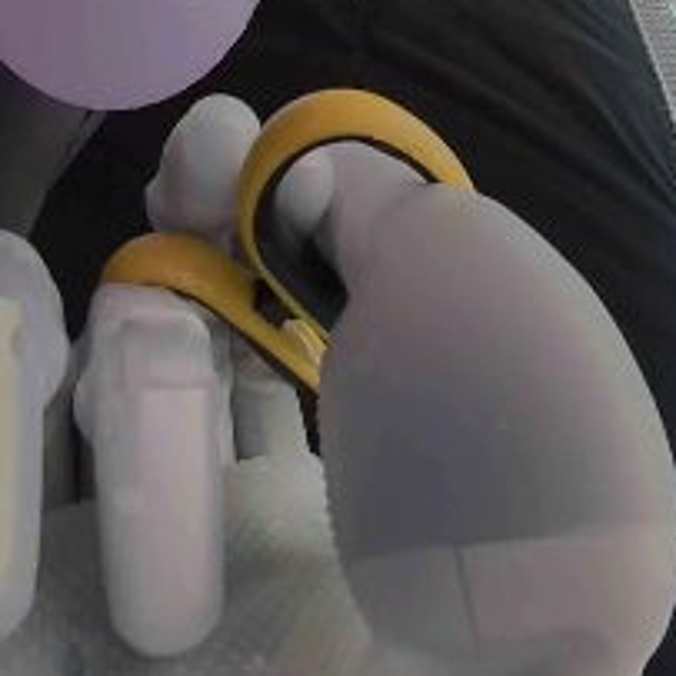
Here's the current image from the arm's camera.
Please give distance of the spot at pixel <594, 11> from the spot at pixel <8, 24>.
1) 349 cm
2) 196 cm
2)
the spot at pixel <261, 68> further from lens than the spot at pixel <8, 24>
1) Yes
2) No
1)
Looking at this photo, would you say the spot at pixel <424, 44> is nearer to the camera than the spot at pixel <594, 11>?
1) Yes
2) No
1)
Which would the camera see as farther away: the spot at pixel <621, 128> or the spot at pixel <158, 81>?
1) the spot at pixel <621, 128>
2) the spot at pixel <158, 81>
1)
